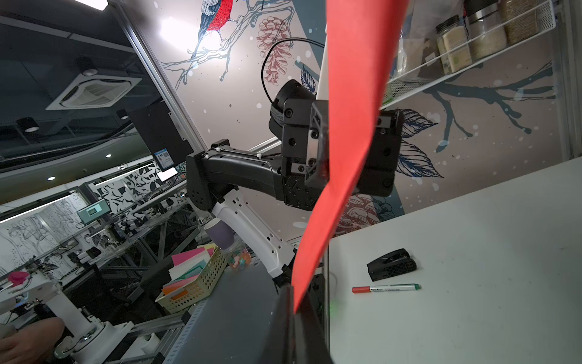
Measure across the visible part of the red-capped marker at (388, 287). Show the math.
Real size ~ 14.4 cm
Edge pixels: (352, 290), (420, 286)
Size in pixels = sqrt((420 - 352)**2 + (290 - 286)**2) = 68 px
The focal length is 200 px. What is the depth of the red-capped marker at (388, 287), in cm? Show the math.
Distance from the camera = focal length * real size / size in pixels = 200 * 14.4 / 68 = 42.4 cm
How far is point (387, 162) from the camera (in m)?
0.169
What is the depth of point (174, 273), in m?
0.766
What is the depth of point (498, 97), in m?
0.572
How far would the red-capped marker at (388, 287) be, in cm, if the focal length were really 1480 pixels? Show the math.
Distance from the camera = focal length * real size / size in pixels = 1480 * 14.4 / 68 = 313.4 cm
